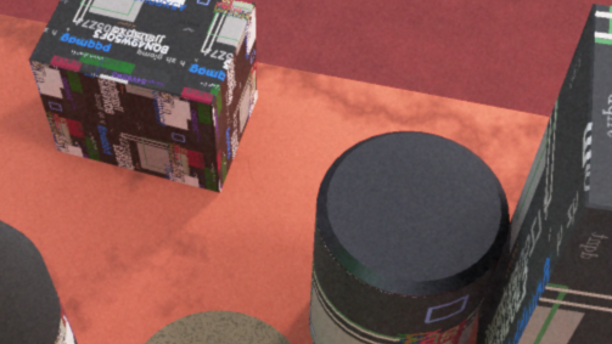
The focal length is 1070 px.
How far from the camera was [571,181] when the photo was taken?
32.2 centimetres

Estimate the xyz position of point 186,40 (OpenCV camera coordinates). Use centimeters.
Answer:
(-5.5, -6.1, 49.4)

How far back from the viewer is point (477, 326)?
1.651ft

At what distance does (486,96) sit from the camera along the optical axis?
176.2 centimetres

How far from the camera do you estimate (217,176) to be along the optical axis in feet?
1.726

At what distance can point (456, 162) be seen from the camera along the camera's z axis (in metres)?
0.421

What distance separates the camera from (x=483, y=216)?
1.337ft

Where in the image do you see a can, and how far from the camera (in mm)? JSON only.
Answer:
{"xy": [403, 259], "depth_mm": 397}

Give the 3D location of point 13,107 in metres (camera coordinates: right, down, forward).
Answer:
(-0.157, -0.035, 0.566)

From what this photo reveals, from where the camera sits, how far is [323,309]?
0.447m

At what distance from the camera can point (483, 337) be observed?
0.473m
